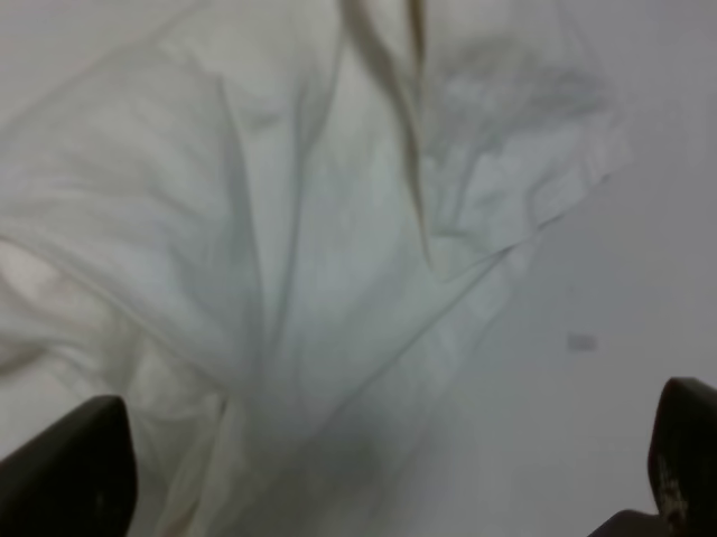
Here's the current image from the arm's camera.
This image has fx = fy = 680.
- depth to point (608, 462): 41.6 cm
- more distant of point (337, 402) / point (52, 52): point (337, 402)
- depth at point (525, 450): 37.2 cm
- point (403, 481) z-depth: 32.0 cm
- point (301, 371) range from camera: 29.5 cm
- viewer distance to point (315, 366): 29.9 cm
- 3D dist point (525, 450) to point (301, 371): 14.9 cm
